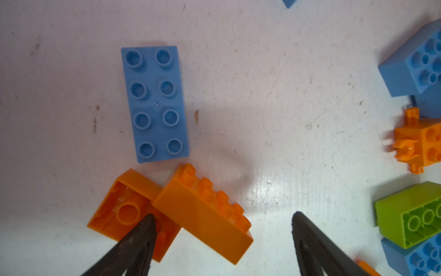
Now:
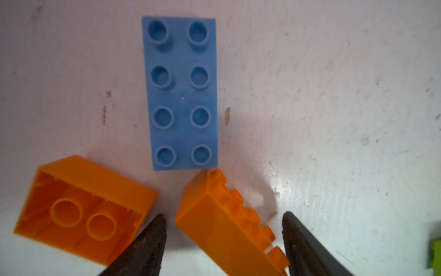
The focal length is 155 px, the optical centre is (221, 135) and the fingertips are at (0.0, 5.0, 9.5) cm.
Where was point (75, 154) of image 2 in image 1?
[71, 160]
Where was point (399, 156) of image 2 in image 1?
[337, 136]
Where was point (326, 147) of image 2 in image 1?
[278, 134]
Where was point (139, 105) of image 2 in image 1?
[123, 115]
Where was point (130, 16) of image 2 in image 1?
[112, 47]
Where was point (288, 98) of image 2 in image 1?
[243, 99]
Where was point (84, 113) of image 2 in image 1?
[77, 125]
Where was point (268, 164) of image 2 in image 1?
[234, 152]
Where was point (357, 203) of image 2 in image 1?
[310, 177]
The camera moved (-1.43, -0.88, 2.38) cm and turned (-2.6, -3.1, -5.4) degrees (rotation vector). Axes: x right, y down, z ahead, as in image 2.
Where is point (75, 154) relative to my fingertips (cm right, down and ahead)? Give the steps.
Same point in image 1: (71, 160)
Lens distortion: small, but non-square pixels can throw off triangulation
Estimated depth ≈ 8.7 cm
Right of the camera = (x - centre x) · depth / focal length = (75 - 221) · 8.7 / 155 = -8.2 cm
Down from the camera = (y - centre y) · depth / focal length = (154 - 135) · 8.7 / 155 = 1.1 cm
From the fingertips = (right, down, depth) - fingertips = (-8.2, 1.1, 8.7) - (0.0, 5.0, 9.5) = (-8.2, -3.9, -0.8) cm
Is that point where the fingertips would close? no
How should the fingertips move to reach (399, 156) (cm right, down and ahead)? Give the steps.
Same point in image 1: (337, 136)
Lens distortion: small
With the camera's turn undone = (337, 136) rotated by (2.6, 3.1, 5.4) degrees = (350, 141)
Disparity in x = 350 - 399 = -49 px
Pixels from centre = 350 - 221 = 129 px
Depth = (focal length · move right - pixels from centre · move ahead) / disparity = (155 · (-1.43) - 129 · 2.38) / (-49) = (-221.65 - 307.02) / (-49) = -528.67 / (-49) = 10.8 cm
Right of the camera = (x - centre x) · depth / focal length = (399 - 221) · 10.8 / 155 = 12.4 cm
Down from the camera = (y - centre y) · depth / focal length = (156 - 135) · 10.8 / 155 = 1.5 cm
From the fingertips = (right, down, depth) - fingertips = (12.4, 1.5, 10.8) - (0.0, 5.0, 9.5) = (12.4, -3.5, 1.3) cm
Is that point where the fingertips would close? no
